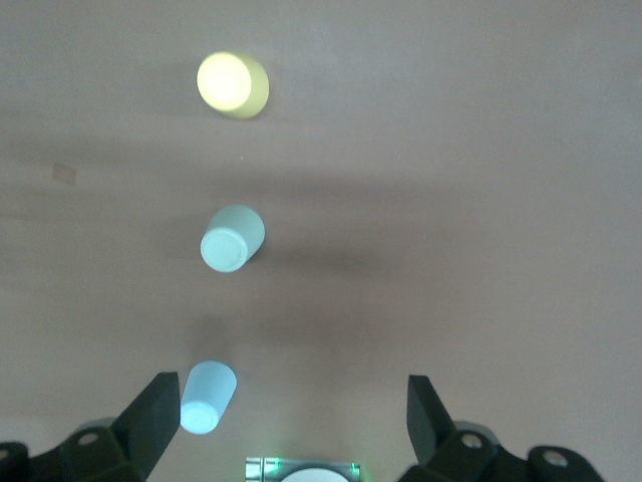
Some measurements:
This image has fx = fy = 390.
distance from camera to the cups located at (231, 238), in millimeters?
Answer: Approximately 450mm
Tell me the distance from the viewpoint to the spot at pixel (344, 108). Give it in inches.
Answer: Approximately 19.3in
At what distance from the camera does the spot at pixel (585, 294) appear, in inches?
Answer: Approximately 22.8in
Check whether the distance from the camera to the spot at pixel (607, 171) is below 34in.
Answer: Yes
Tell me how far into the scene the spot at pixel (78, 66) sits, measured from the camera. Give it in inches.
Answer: Approximately 18.5in
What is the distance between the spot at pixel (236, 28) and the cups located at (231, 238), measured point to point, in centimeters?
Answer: Approximately 25.1cm
